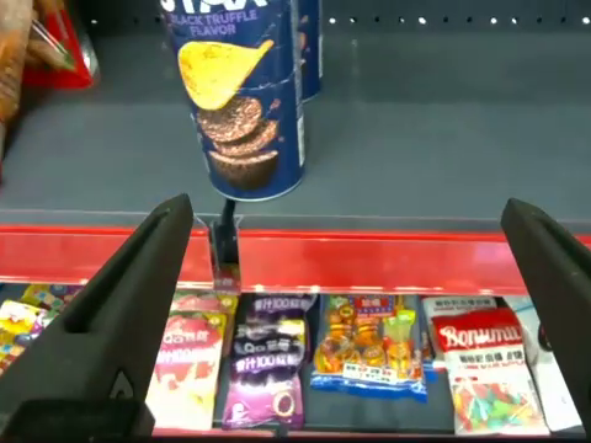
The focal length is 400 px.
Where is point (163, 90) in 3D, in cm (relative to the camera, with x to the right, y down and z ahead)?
(-11.8, -11.6, 37.2)

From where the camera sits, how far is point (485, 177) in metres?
0.27

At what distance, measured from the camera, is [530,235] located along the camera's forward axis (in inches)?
4.19

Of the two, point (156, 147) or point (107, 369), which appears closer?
point (107, 369)

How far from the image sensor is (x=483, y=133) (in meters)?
0.31

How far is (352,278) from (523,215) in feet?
0.49

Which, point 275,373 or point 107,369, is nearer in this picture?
point 107,369

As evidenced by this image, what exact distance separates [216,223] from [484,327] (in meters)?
0.51

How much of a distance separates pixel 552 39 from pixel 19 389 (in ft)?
1.71

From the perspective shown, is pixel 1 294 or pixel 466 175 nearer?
pixel 466 175

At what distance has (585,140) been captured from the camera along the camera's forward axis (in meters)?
0.29

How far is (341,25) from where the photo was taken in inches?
17.76

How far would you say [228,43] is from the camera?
19.6 cm

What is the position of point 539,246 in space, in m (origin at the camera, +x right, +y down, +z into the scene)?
(0.062, 0.007, 0.101)

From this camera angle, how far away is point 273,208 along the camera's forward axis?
256 mm

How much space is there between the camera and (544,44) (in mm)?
414

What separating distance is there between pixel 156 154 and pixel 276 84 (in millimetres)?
134
